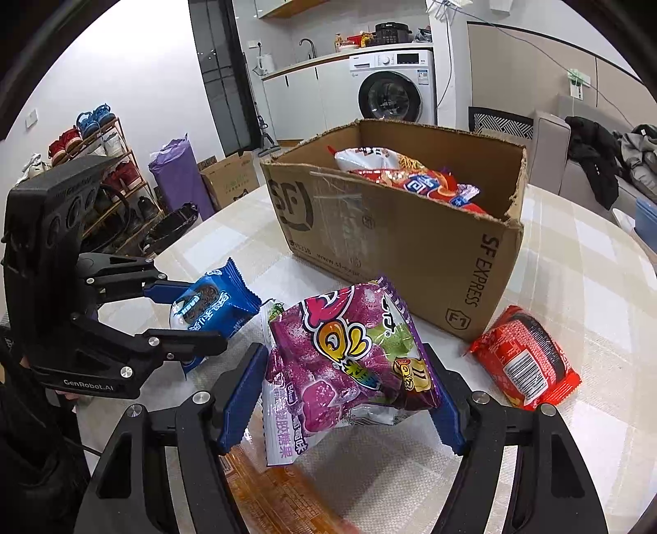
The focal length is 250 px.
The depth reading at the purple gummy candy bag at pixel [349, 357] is 0.097 m.
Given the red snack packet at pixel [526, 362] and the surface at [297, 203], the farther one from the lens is the surface at [297, 203].
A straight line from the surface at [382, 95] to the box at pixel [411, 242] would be 2.346 m long.
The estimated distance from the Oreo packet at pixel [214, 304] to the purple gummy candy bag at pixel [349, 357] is 0.103 m.
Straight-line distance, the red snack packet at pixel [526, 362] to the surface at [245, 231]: 0.345 m.
